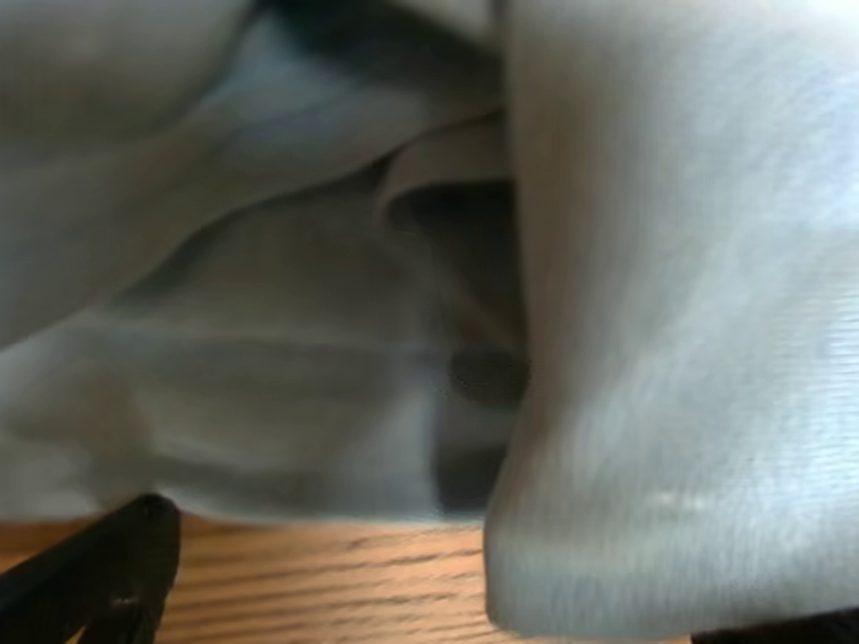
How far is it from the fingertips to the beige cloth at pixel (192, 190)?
63 millimeters.
